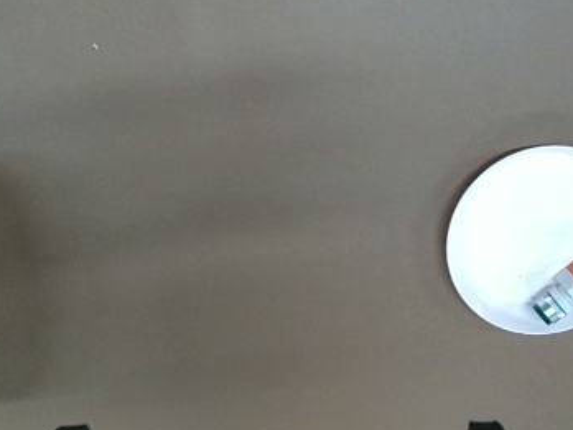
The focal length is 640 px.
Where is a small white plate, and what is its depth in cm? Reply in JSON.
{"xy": [552, 205], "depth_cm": 59.7}
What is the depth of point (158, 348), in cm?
63.7
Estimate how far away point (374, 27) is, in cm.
55.7
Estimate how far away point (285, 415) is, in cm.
65.9
